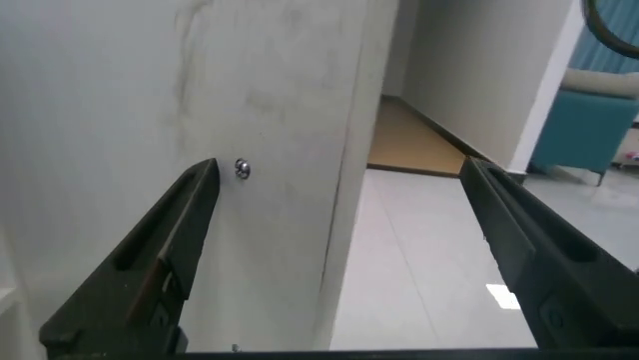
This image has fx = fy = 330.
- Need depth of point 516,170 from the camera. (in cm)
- I'd estimate 177.6 centimeters.
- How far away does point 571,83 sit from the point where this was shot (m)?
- 1.783 meters, roughly.
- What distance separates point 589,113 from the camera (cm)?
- Depth: 178.6 centimeters.
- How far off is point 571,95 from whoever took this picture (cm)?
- 180.4 centimeters or so.
